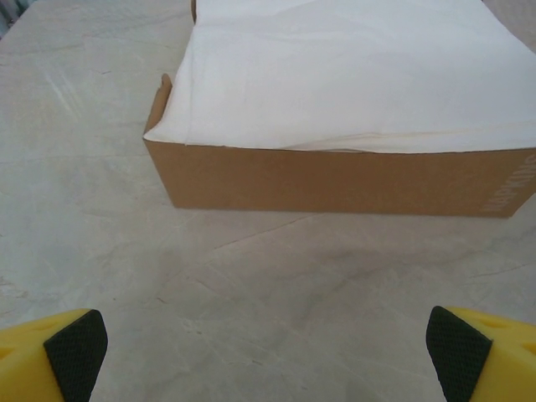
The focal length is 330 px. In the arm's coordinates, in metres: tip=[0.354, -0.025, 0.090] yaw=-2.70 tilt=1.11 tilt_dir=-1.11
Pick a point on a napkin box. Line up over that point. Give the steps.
Napkin box: at (336, 109)
Where the gripper would land: (269, 375)
Error right in the image: about 0.034 m
Error up in the image: about 0.103 m
Image right, in the arm's axes = (cos(yaw), sin(yaw)) = (cos(-2.70), sin(-2.70)) = (-0.904, -0.427)
Image up, in the arm's axes = (-sin(yaw), cos(yaw)) = (0.427, -0.904)
Move = error right * image right + error up * image up = 0.034 * (-0.904, -0.427) + 0.103 * (0.427, -0.904) = (0.013, -0.108) m
New position = tip + move = (0.354, -0.025) + (0.013, -0.108) = (0.367, -0.133) m
Distance to move = sqrt(0.013^2 + (-0.108)^2) = 0.109 m
Lined up before the move (within 0.02 m)? 0.109 >= 0.02, so no
